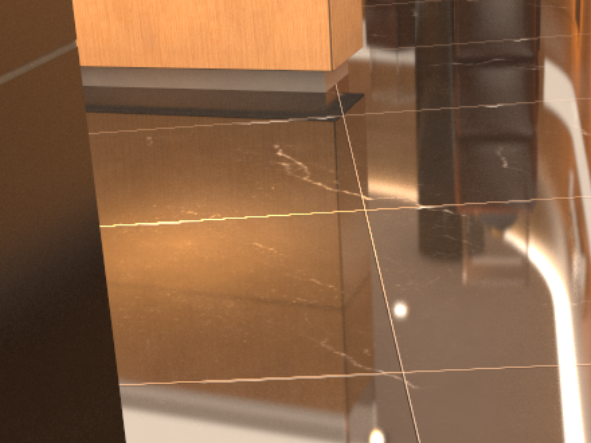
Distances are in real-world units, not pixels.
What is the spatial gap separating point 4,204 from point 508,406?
1340 mm

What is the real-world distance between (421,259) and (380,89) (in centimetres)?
172

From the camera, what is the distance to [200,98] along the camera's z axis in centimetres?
487

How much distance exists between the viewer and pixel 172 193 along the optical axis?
3807 millimetres

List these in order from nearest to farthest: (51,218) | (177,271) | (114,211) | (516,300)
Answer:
(51,218)
(516,300)
(177,271)
(114,211)

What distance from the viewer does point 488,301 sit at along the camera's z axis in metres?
2.96

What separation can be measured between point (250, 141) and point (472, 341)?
1.71 m

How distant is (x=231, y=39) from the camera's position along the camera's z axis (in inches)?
190

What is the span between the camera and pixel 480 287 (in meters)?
3.03

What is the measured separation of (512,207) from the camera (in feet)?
11.6

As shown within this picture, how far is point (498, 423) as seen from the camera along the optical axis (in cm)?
244

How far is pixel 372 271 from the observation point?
3155 mm

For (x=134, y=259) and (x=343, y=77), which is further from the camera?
(x=343, y=77)

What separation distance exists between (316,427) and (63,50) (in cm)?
111

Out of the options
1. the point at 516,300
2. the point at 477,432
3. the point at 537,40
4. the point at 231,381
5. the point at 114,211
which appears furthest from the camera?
the point at 537,40

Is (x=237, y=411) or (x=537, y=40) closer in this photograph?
(x=237, y=411)

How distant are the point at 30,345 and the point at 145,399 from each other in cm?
102

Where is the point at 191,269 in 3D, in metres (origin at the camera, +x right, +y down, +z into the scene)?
(-0.28, 0.13, 3.23)

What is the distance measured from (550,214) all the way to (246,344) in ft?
3.63

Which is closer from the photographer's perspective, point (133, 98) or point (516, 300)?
point (516, 300)

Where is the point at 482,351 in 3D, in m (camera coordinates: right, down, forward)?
(0.41, 0.29, 2.72)

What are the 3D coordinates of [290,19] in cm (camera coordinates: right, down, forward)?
(-2, -79, 471)

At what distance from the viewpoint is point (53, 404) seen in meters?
1.65
